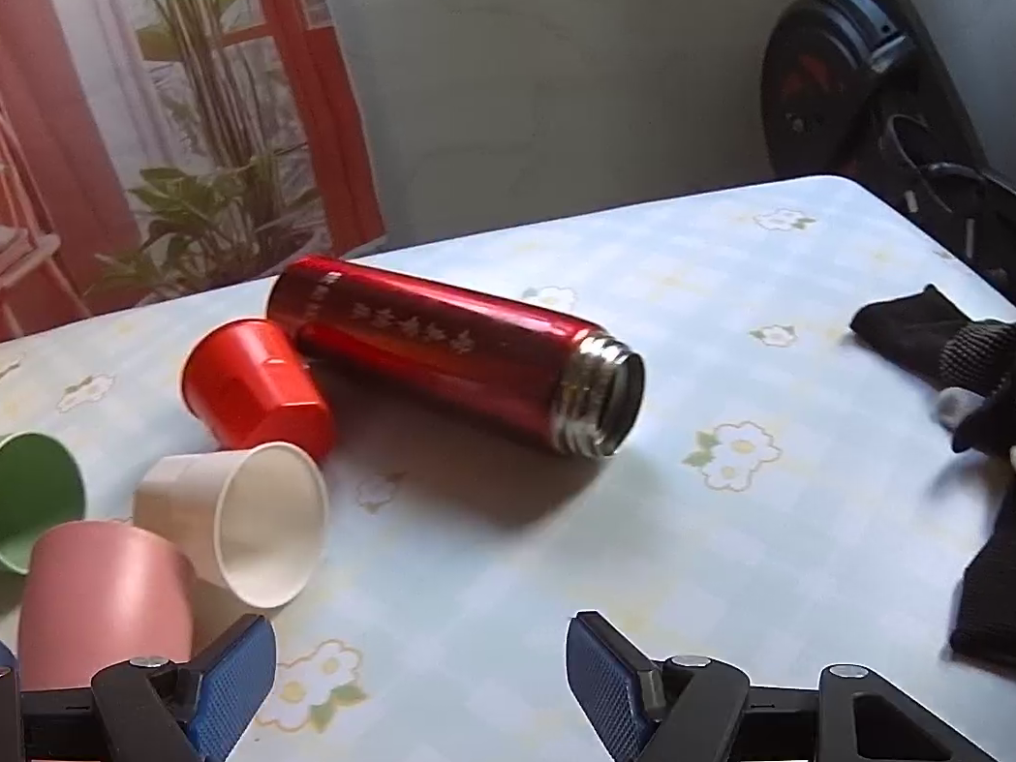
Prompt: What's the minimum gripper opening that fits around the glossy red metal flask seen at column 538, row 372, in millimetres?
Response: 53mm

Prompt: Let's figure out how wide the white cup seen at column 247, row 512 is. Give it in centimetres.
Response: 8.0cm

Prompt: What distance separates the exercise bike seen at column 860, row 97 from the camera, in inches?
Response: 32.4in

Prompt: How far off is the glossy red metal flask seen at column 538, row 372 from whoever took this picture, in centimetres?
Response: 29.1cm

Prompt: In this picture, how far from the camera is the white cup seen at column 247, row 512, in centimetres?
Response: 27.7cm

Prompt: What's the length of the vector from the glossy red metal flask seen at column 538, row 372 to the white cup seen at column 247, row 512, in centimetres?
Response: 12.9cm

